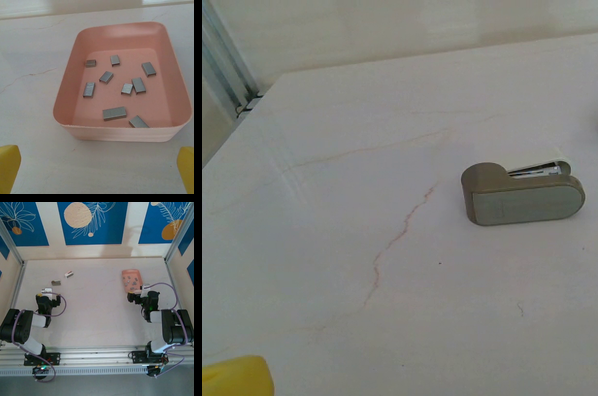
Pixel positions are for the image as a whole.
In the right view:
Prompt: In this picture, how far from the camera is the olive stapler at <522, 194>, in mm? Roughly is fine.
Response: 205 millimeters.

Prompt: how do i move the hand so it points straight at the olive stapler at <522, 194>, left/right and up/down
[mm] Roughly is fine.
Response: 34 millimeters right, 2 millimeters up.

